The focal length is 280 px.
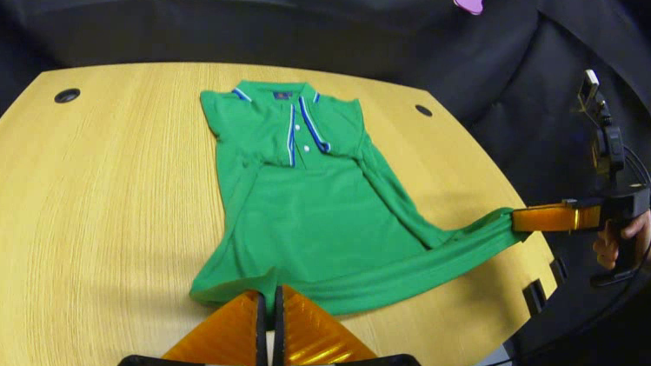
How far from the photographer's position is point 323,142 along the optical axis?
0.423 meters

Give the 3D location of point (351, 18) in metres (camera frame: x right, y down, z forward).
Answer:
(0.081, -0.433, 0.545)

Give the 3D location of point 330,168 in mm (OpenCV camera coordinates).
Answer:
(8, -24, 393)

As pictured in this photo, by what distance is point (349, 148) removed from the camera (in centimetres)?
43.2

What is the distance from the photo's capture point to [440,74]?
2.459 ft

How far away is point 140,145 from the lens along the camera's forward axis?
313 millimetres

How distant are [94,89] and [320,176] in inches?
18.15

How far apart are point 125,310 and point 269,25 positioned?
0.621 meters

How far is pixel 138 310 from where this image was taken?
18.5cm

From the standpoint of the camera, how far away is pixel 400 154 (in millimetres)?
488

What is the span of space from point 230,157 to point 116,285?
226mm

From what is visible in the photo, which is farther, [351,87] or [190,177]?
[351,87]

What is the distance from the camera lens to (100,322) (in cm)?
15.8

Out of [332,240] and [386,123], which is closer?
[332,240]

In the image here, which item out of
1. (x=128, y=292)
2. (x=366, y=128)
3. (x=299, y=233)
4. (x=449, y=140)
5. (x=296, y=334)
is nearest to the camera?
(x=296, y=334)

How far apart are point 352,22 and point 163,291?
0.685 metres

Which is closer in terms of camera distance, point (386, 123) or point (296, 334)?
point (296, 334)

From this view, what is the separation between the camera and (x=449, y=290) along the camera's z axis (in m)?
0.319

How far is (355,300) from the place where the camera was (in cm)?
24.2

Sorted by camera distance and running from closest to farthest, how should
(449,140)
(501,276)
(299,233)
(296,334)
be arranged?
(296,334)
(299,233)
(501,276)
(449,140)

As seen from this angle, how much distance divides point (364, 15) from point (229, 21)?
0.314 m

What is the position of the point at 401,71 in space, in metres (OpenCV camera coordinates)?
(0.227, -0.351, 0.713)

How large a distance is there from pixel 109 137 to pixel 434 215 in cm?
50.2
